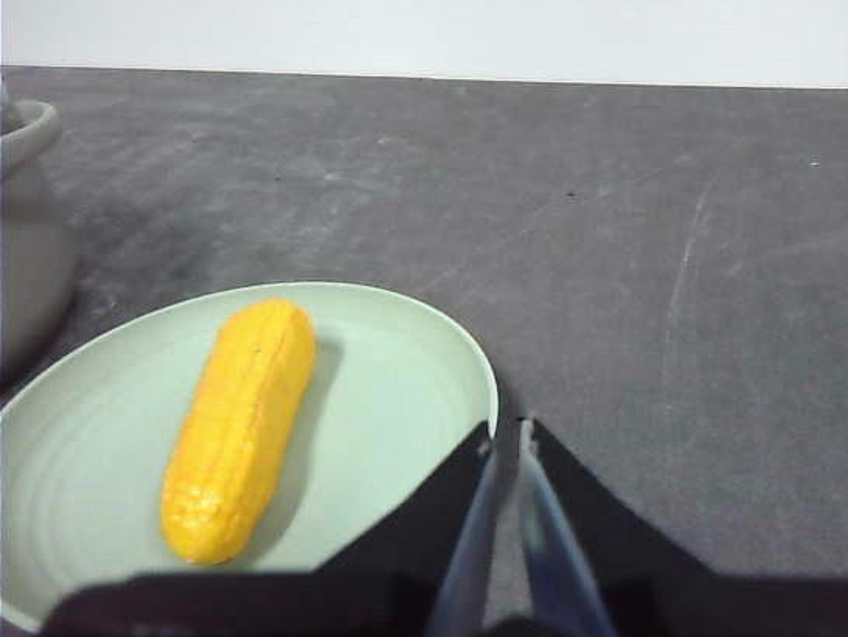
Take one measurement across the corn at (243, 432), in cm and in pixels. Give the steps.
True size: about 3.7 cm
Endpoints: (188, 413), (283, 447)
Size in the image = sqrt((283 - 188)^2 + (447 - 413)^2) = 101 px
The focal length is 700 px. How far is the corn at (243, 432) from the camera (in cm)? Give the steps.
Depth = focal length * true size / size in the image = 700 * 3.7 / 101 = 25.6 cm
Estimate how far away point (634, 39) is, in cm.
72.3
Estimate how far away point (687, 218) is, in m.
0.480
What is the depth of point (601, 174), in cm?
54.5
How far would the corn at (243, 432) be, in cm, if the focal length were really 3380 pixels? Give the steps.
Depth = focal length * true size / size in the image = 3380 * 3.7 / 101 = 123.8 cm
